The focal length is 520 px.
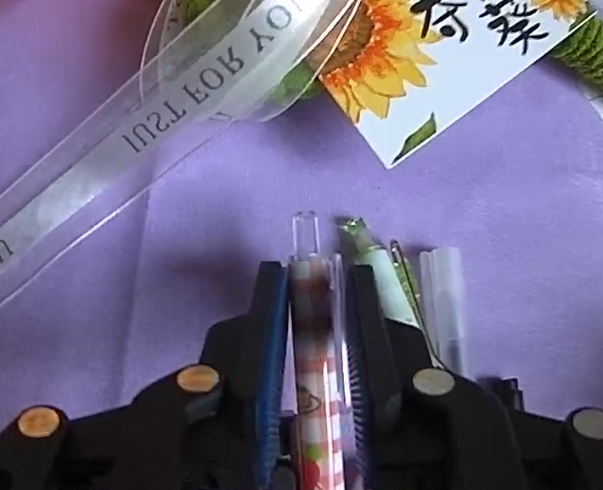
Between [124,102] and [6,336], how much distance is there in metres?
0.08

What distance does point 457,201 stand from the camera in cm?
16.2

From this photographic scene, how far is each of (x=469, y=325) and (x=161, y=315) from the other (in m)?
0.09

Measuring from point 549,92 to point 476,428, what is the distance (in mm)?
154

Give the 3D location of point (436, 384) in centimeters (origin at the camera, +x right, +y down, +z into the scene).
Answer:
(2.2, 2.3, 8.2)

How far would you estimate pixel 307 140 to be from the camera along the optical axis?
161 mm

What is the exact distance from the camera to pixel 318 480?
0.383ft

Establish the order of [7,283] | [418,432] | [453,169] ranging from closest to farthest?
[418,432] < [7,283] < [453,169]

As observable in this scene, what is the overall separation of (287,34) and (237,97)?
0.02 m

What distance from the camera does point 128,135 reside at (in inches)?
5.63

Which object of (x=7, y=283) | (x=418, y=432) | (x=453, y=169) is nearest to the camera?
(x=418, y=432)

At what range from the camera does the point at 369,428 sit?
3.12 inches

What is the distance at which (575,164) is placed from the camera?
0.563 feet

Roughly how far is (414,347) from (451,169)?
87mm

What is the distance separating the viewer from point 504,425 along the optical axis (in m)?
0.07

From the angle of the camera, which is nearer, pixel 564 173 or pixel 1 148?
pixel 1 148

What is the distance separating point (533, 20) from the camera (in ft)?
0.50

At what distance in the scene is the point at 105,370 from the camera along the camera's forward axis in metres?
0.14

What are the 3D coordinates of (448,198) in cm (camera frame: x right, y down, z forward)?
(4.7, -1.4, 16.1)

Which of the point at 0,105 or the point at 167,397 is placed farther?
the point at 0,105

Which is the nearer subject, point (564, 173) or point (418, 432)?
point (418, 432)

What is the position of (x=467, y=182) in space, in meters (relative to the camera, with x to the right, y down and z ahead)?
(0.054, -0.020, 0.164)

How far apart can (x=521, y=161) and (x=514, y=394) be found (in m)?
0.08
